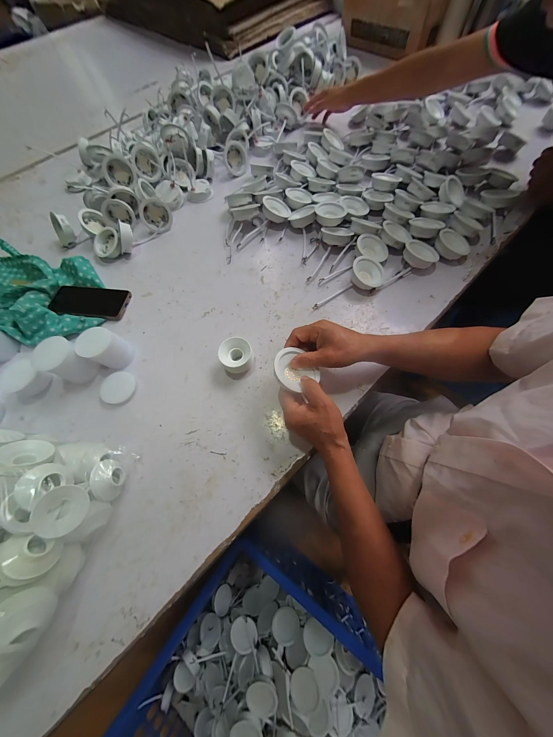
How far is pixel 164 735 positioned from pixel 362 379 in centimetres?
116.9

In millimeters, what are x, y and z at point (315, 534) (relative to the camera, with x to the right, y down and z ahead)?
(161, 681, 990)

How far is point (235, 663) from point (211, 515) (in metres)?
0.603

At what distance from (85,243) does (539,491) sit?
2.916ft

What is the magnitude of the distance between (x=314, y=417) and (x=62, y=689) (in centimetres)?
45.0

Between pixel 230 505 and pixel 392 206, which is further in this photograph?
pixel 392 206

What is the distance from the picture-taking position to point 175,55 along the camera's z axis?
48.81 inches

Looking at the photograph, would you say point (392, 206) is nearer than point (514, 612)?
No

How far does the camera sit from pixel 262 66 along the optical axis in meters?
0.738

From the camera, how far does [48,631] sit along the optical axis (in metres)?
0.310

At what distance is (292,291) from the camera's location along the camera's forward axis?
515 mm

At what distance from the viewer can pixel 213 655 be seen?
0.655 m

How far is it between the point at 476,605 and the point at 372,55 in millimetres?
1592

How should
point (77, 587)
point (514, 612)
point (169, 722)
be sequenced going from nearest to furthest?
point (514, 612) → point (77, 587) → point (169, 722)

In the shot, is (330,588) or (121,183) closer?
(121,183)

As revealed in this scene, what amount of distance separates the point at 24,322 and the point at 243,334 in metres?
0.429

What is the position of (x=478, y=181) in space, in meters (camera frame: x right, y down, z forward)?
(0.485, -0.448, 0.578)

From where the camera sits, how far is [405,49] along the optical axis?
0.864 metres

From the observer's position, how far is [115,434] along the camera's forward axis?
413 mm

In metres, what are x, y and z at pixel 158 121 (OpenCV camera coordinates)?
(-0.336, -0.704, 0.686)

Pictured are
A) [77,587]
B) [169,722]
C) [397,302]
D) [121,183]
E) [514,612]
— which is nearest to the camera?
[514,612]

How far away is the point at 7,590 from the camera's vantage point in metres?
0.266

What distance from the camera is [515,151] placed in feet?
2.067
